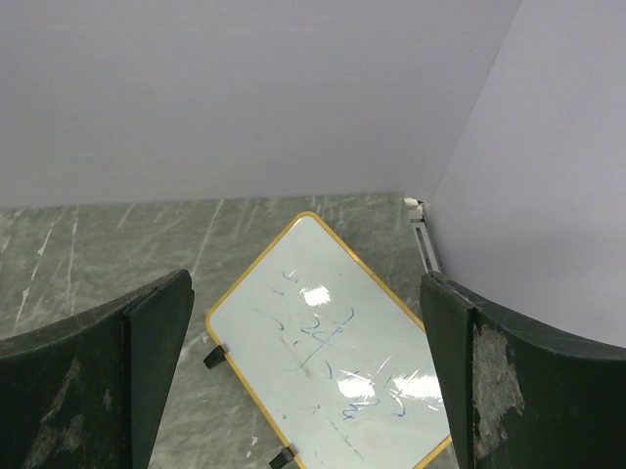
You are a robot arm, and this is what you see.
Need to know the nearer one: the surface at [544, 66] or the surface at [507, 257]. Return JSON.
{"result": "surface at [544, 66]"}

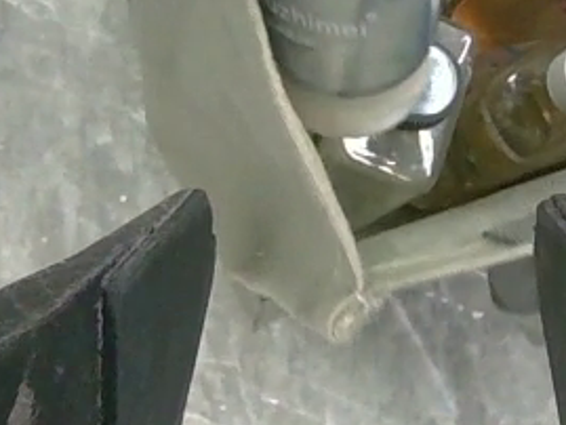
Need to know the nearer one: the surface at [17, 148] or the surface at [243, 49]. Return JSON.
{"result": "surface at [243, 49]"}

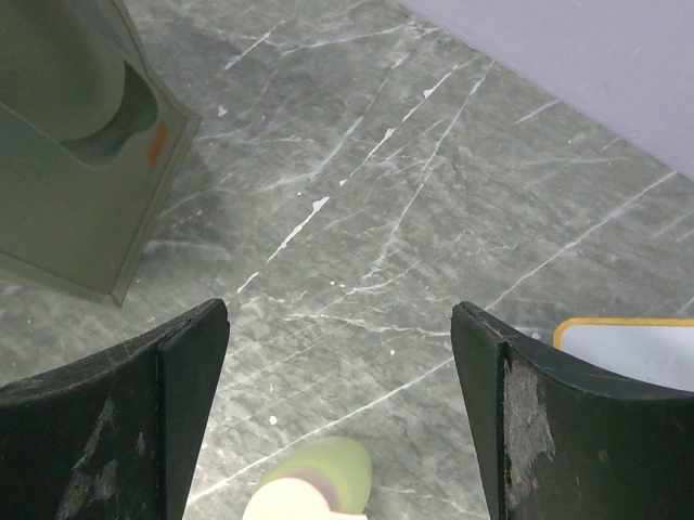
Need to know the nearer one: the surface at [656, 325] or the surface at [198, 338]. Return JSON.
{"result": "surface at [198, 338]"}

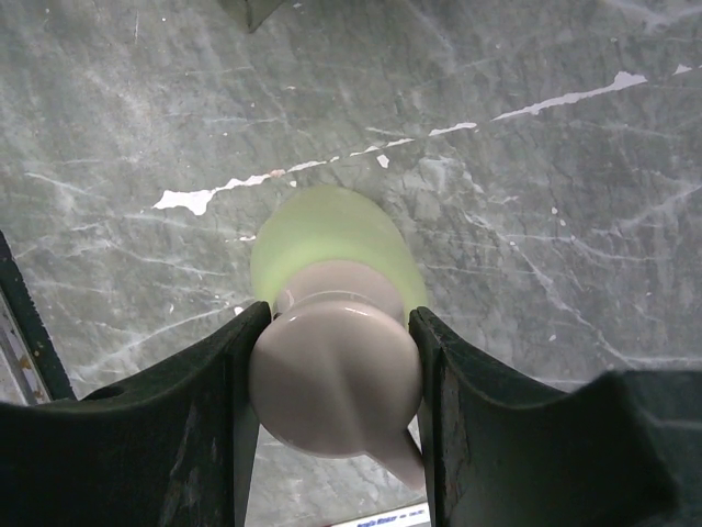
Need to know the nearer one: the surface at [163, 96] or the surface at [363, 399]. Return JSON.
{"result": "surface at [363, 399]"}

